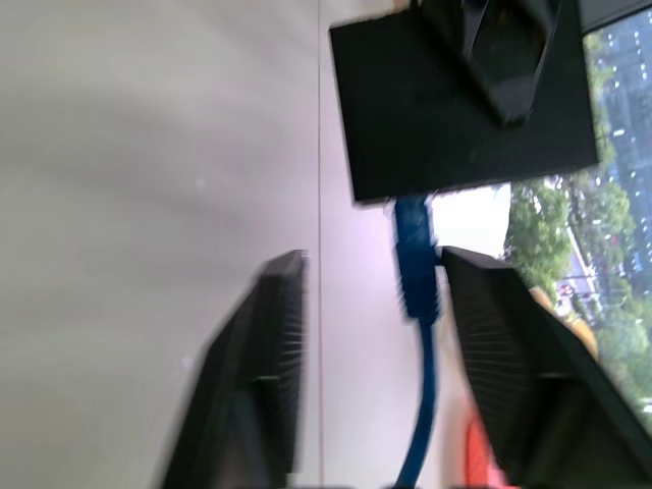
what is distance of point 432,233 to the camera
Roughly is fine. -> 98 mm
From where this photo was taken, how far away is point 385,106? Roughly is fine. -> 106 mm
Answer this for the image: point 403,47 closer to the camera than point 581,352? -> no
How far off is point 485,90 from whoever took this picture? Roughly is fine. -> 96 mm
